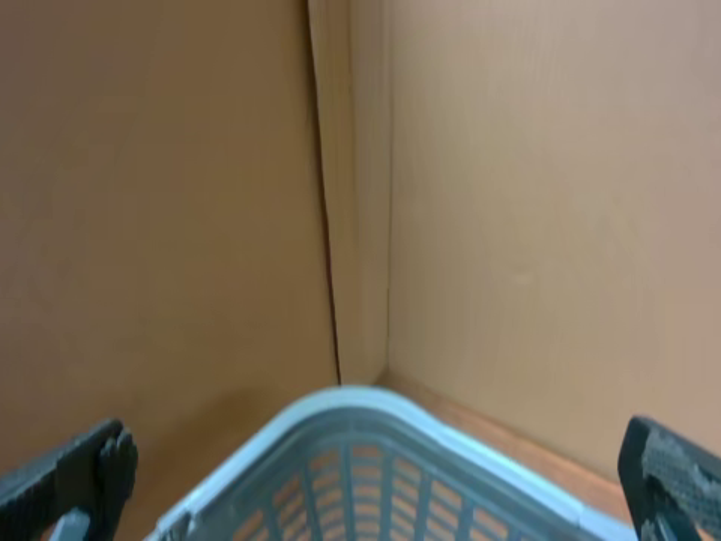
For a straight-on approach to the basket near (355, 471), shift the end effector 18 mm left and 245 mm down.
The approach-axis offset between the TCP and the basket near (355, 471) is 211 mm.
